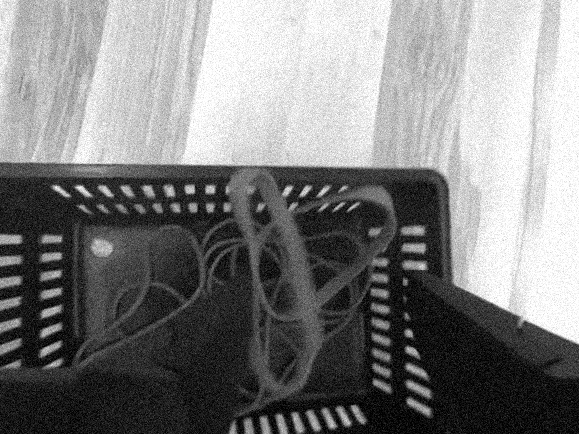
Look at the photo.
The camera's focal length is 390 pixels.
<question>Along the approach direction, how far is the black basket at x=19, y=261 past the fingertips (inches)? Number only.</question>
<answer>0.8</answer>
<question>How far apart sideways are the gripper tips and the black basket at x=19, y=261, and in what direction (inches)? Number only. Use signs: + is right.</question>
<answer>-4.1</answer>
